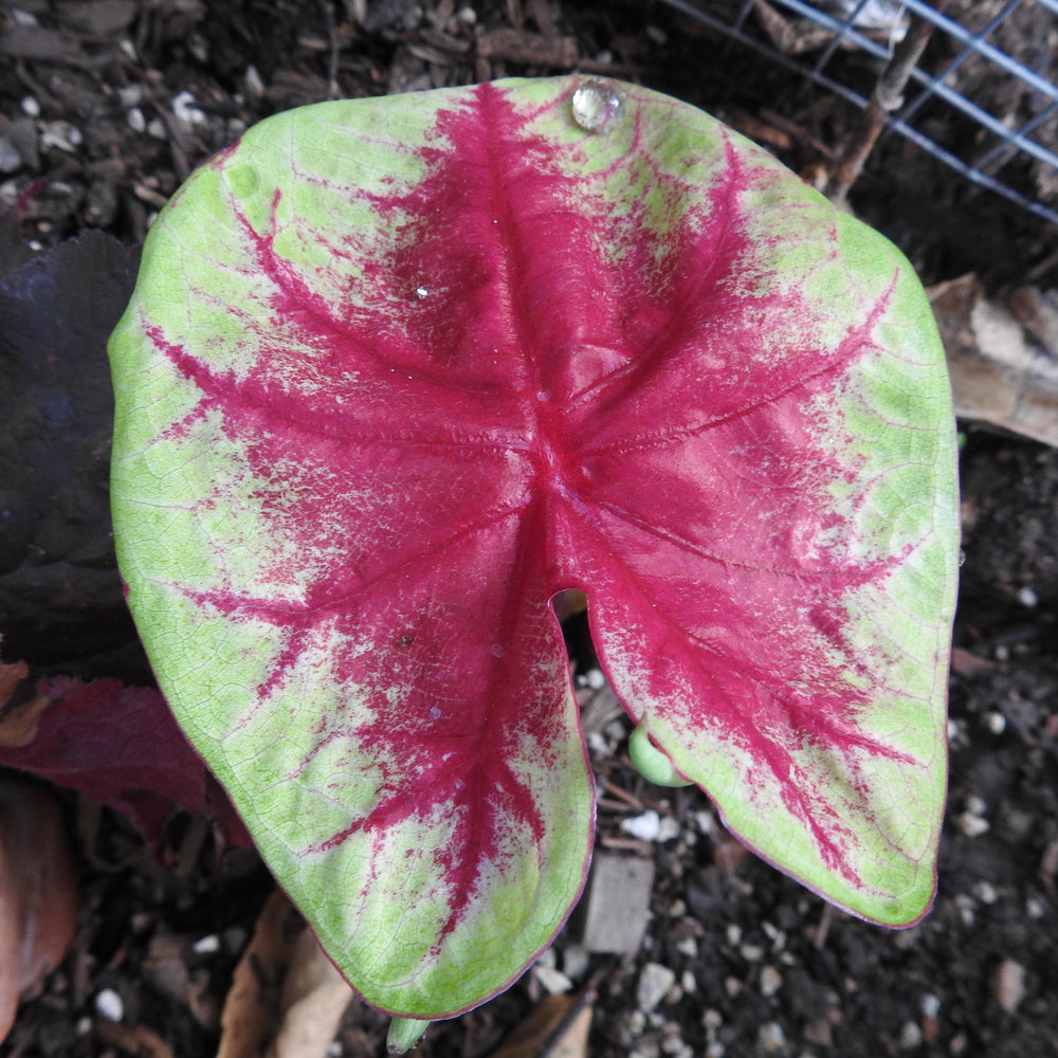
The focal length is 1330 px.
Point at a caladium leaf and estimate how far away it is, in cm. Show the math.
Location: (511, 471)
Opposite edges: (238, 147), (886, 922)
Span in the image = sqrt((886 - 238)^2 + (922 - 147)^2) = 1010 px
Real span: about 16.1 cm
Depth = focal length * real span / span in the image = 1330 * 16.1 / 1010 = 21.2 cm
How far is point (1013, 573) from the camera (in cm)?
32.8
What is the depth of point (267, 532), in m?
0.20
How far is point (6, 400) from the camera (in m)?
0.25
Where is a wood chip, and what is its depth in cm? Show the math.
Location: (617, 904)
Opposite edges: (608, 952), (626, 856)
Span in the image = sqrt((626 - 608)^2 + (952 - 856)^2) = 98 px
Real span: about 2.2 cm
Depth = focal length * real span / span in the image = 1330 * 2.2 / 98 = 29.9 cm
